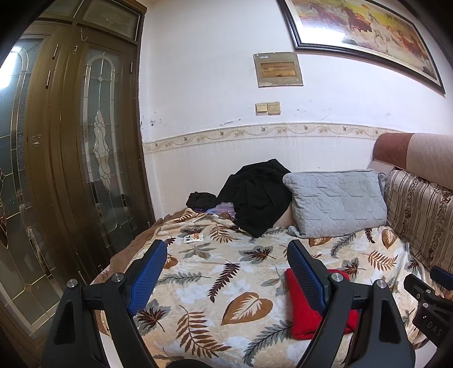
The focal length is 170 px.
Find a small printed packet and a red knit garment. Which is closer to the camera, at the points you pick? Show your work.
Small printed packet: at (191, 238), depth ≈ 84.6 cm
Red knit garment: at (307, 320), depth ≈ 29.8 cm
Depths: 29.8 < 84.6
Closer: red knit garment
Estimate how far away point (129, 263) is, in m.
0.628
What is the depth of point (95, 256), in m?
0.841
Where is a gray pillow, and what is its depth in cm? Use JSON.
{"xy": [339, 203], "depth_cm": 73.0}
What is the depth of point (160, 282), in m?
0.536
